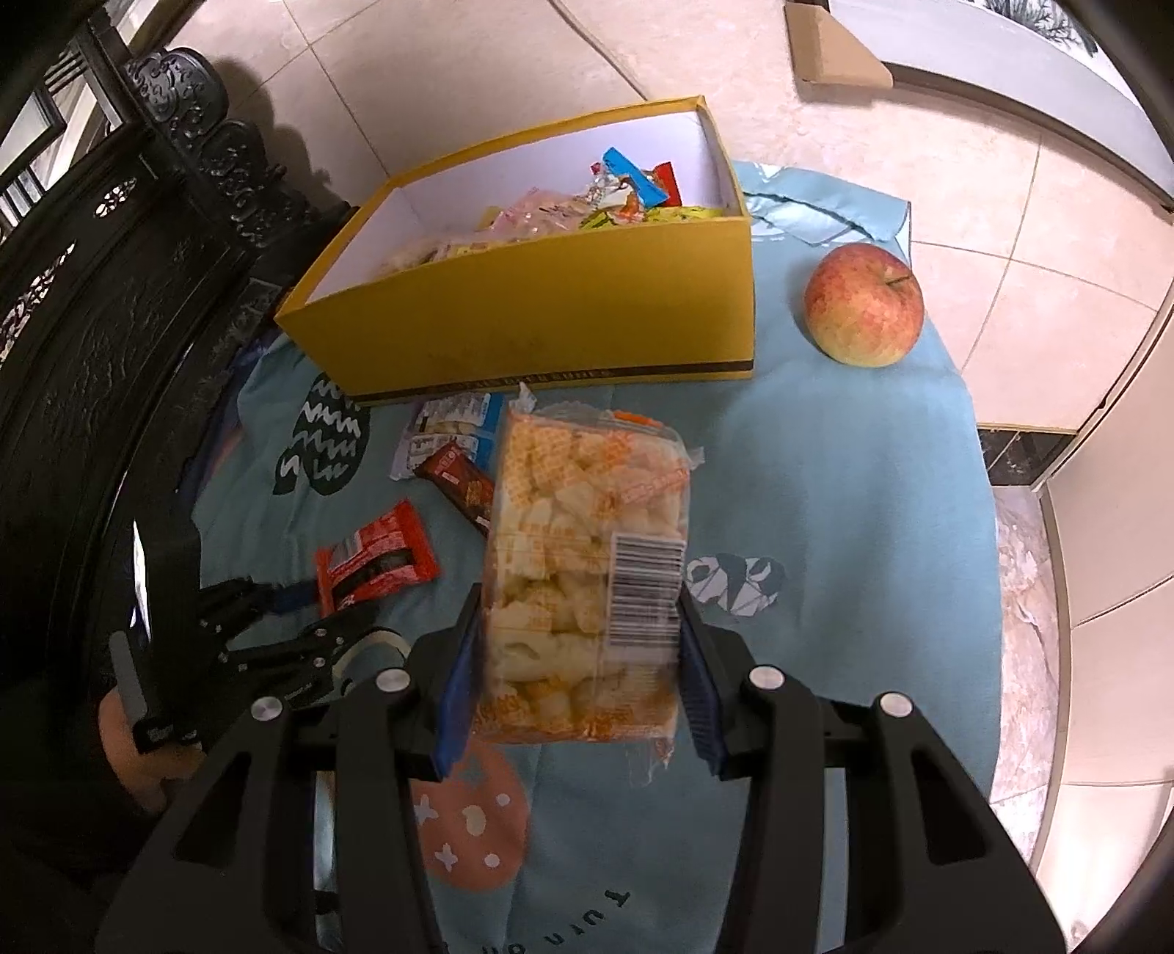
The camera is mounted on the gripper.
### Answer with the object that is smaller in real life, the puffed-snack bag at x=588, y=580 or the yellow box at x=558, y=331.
puffed-snack bag

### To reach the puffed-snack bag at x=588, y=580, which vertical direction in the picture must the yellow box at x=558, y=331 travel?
down

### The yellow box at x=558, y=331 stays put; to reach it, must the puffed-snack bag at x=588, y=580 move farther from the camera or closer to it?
farther

